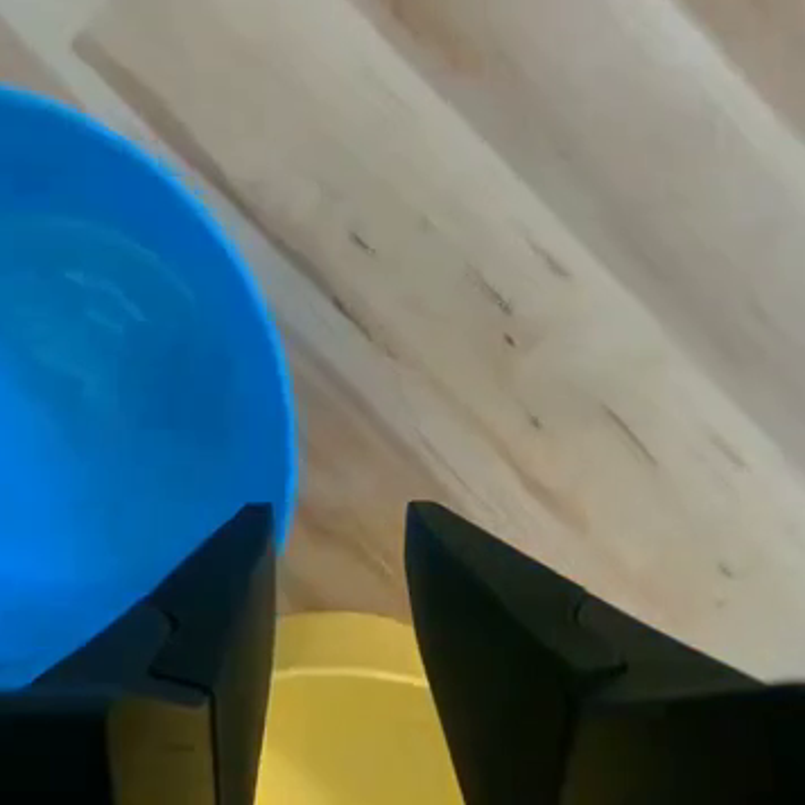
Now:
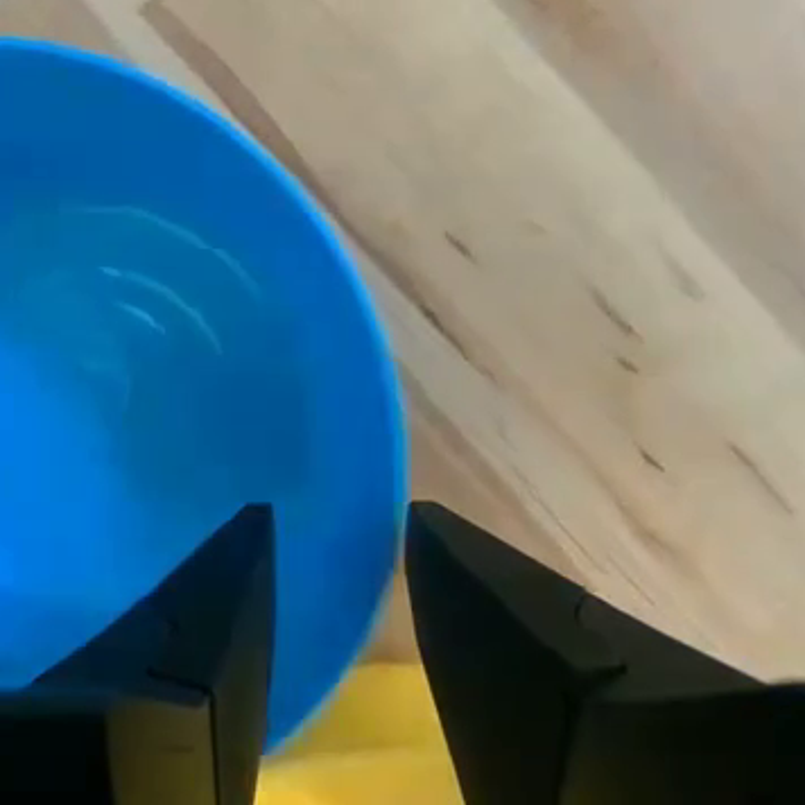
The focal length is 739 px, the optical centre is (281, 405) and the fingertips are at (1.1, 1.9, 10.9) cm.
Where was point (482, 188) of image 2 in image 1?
[377, 192]
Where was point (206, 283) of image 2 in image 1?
[141, 283]
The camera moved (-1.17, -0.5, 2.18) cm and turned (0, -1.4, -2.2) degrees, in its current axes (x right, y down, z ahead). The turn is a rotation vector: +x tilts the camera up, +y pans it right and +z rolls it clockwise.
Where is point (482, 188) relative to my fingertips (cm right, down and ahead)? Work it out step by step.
In image 1: (377, 192)
Lens distortion: small
With the camera's turn undone = (377, 192) rotated by (0, 1.4, 2.2) degrees = (404, 195)
Shift in x = 404 - 482 = -78 px
Pixels from centre = 404 - 281 = 123 px
Depth = (focal length · move right - pixels from centre · move ahead) / shift = (739 · (-1.17) - 123 · 2.18) / (-78) = (-864.63 - 268.14) / (-78) = -1132.77 / (-78) = 14.5 cm
Right of the camera = (x - centre x) · depth / focal length = (482 - 281) · 14.5 / 739 = 3.9 cm
Down from the camera = (y - centre y) · depth / focal length = (188 - 405) · 14.5 / 739 = -4.3 cm
From the fingertips = (right, down, depth) - fingertips = (3.9, -4.3, 14.5) - (1.1, 1.9, 10.9) = (2.8, -6.2, 3.6) cm
Would closing now pinch that exact spot? no
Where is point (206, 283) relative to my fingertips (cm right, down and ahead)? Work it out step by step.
In image 1: (141, 283)
Lens distortion: small
With the camera's turn undone = (141, 283) rotated by (0, 1.4, 2.2) degrees = (164, 279)
Shift in x = 164 - 206 = -42 px
Pixels from centre = 164 - 281 = -117 px
Depth = (focal length · move right - pixels from centre · move ahead) / shift = (739 · (-1.17) - (-117) · 2.18) / (-42) = (-864.63 - (-255.06)) / (-42) = -609.57 / (-42) = 14.5 cm
Right of the camera = (x - centre x) · depth / focal length = (206 - 281) · 14.5 / 739 = -1.5 cm
Down from the camera = (y - centre y) · depth / focal length = (283 - 405) · 14.5 / 739 = -2.4 cm
From the fingertips = (right, down, depth) - fingertips = (-1.5, -2.4, 14.5) - (1.1, 1.9, 10.9) = (-2.6, -4.3, 3.6) cm
Would closing now pinch that exact spot? no
